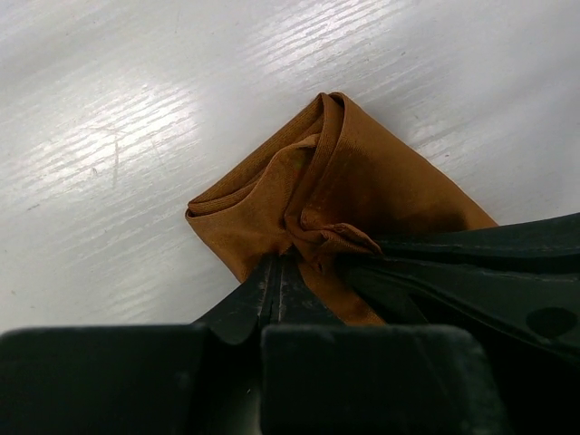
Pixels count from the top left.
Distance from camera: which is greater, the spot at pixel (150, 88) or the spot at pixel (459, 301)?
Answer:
the spot at pixel (150, 88)
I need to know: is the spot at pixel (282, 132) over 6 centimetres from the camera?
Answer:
yep
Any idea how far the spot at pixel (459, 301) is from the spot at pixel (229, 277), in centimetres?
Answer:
9.7 centimetres
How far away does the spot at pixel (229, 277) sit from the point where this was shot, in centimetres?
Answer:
15.5 centimetres
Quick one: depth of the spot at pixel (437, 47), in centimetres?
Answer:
14.1 centimetres
